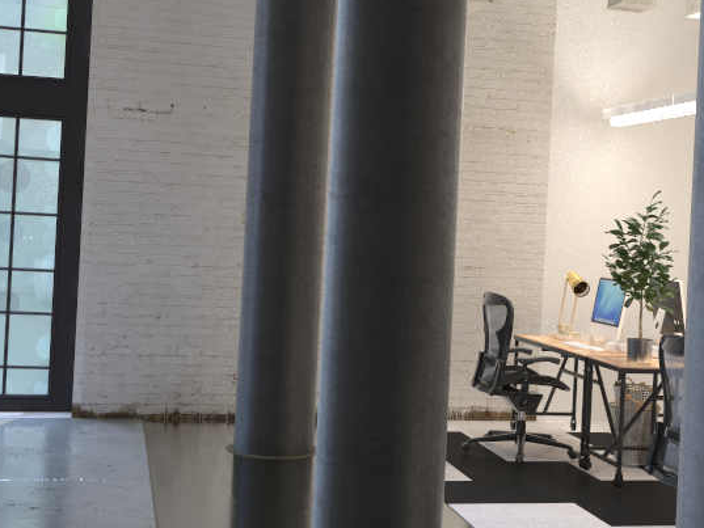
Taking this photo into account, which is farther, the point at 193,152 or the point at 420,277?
the point at 193,152

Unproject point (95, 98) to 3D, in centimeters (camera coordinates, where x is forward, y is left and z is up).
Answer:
(861, 189, 122)

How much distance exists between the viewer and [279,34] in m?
7.46

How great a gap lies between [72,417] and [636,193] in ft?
15.7

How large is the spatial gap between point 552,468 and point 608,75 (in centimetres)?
351

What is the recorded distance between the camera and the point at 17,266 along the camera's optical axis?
8.86 metres

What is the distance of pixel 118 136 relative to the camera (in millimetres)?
8655

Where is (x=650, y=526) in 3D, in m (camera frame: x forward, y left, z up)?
(6.13, -1.58, -1.38)

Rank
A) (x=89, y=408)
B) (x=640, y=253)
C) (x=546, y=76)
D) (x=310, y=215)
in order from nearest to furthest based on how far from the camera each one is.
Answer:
(x=640, y=253) → (x=310, y=215) → (x=89, y=408) → (x=546, y=76)

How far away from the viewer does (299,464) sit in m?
7.35

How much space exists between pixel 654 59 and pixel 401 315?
5.82 m

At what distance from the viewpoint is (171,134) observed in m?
8.73

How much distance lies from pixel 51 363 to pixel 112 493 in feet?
8.89

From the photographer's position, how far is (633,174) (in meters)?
9.47

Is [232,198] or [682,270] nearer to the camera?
[232,198]

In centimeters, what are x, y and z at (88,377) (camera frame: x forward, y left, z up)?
(869, 194, -84)

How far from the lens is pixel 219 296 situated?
8.85 metres

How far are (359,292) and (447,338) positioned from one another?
415mm

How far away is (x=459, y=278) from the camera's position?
30.2 feet

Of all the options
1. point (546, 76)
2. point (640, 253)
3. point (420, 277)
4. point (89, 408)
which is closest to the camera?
point (420, 277)

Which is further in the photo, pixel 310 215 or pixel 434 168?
pixel 310 215

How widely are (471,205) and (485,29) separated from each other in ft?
4.61

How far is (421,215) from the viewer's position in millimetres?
4476
